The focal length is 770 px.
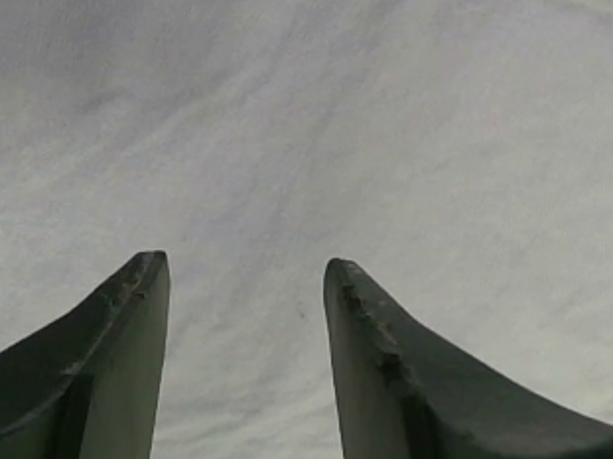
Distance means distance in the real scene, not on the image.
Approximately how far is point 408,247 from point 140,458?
134mm

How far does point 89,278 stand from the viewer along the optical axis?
20.0 cm

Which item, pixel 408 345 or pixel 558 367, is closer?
pixel 408 345

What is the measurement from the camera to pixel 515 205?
24.7cm

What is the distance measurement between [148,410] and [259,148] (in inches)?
3.51

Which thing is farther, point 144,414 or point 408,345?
point 144,414

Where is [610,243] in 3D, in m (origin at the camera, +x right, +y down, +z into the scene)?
(0.106, 0.004, 0.276)

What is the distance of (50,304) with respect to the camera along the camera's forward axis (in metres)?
0.199

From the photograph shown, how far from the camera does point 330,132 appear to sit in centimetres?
20.4

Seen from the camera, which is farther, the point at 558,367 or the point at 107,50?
the point at 558,367

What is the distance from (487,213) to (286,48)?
0.306ft

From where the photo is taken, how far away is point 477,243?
0.249 meters

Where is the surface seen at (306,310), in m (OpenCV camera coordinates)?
(0.000, 0.024, 0.237)

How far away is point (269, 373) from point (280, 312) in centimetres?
2.4

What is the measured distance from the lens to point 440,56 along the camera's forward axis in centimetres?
20.5

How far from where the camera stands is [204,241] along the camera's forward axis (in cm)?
20.7

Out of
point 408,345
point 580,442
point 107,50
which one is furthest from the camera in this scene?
point 107,50

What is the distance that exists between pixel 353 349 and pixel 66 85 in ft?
0.326

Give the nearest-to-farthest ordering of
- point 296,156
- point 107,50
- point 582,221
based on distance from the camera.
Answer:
point 107,50, point 296,156, point 582,221

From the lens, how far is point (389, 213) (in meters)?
0.228

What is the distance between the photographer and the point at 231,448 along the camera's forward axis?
0.257 metres

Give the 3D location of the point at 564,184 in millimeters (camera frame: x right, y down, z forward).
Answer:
(82, -15, 251)

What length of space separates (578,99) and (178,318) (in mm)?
135
